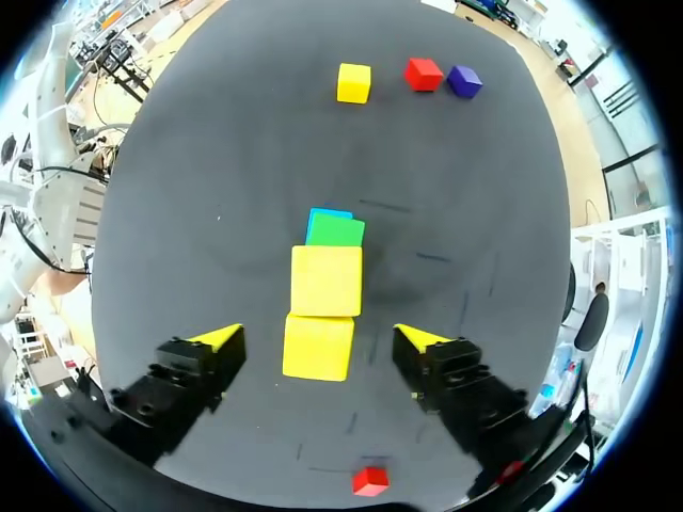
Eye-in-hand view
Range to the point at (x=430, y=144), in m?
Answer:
0.191
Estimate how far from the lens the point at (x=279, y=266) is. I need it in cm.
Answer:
18.6
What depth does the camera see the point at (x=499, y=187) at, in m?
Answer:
0.187
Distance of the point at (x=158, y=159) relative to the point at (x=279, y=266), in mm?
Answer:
199
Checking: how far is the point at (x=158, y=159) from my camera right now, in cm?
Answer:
19.7
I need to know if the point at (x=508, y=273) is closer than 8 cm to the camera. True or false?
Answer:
false
